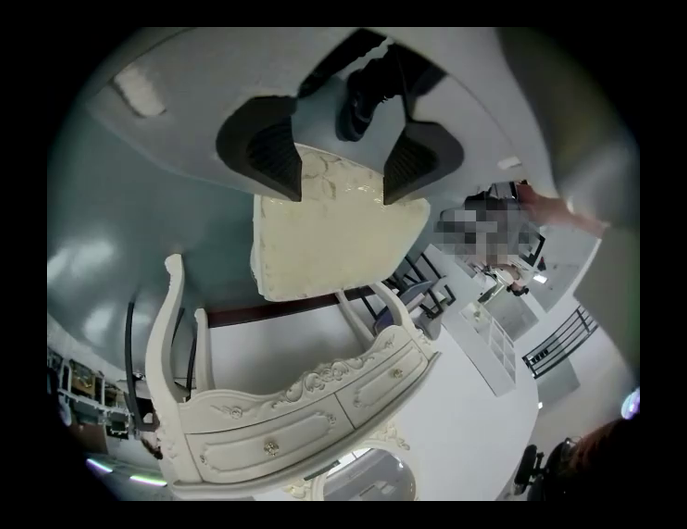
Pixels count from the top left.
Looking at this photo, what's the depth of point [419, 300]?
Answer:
81.3 centimeters
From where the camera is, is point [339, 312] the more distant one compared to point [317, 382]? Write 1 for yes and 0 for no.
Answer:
1
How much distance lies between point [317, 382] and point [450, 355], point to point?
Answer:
142.5 centimeters
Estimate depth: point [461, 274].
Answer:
117.7 centimeters
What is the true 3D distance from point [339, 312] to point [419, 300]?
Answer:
56.7 centimeters
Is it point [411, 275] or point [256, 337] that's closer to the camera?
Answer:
Point [256, 337]
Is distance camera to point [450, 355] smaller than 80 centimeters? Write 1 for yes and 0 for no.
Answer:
0
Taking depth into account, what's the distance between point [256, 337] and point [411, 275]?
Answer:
162.0 centimeters
